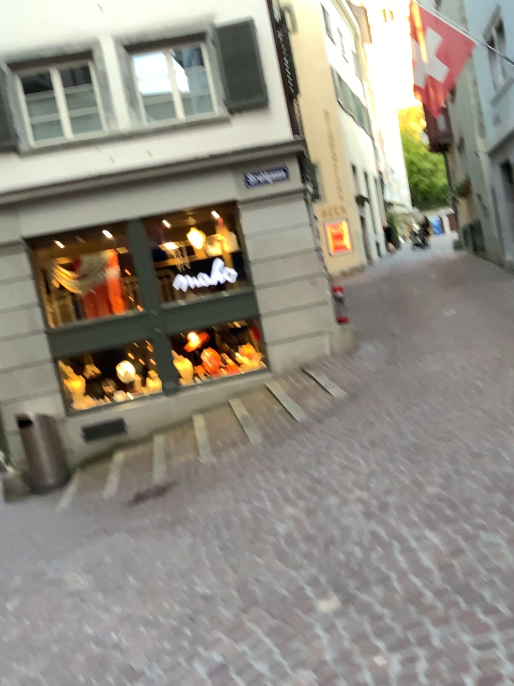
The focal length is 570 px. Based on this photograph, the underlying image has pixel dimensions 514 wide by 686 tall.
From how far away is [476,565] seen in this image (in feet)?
9.03

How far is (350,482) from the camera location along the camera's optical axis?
4441 millimetres

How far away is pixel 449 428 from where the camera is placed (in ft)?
16.2

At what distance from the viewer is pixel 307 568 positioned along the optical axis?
328 cm

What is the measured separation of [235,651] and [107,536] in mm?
2615

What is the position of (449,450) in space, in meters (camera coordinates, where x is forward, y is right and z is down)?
(4.45, 1.51, 0.89)

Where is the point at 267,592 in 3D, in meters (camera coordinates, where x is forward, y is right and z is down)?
(3.13, 0.07, 1.40)

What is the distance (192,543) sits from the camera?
13.9ft

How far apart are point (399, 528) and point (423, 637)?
1.08 meters

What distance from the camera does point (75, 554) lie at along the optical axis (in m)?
4.74

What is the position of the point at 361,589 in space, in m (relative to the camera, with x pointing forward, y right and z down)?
(2.86, 0.53, 1.27)

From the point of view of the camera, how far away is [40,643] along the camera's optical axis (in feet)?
11.2

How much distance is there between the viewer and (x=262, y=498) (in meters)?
4.78

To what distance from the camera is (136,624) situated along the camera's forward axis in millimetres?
3246
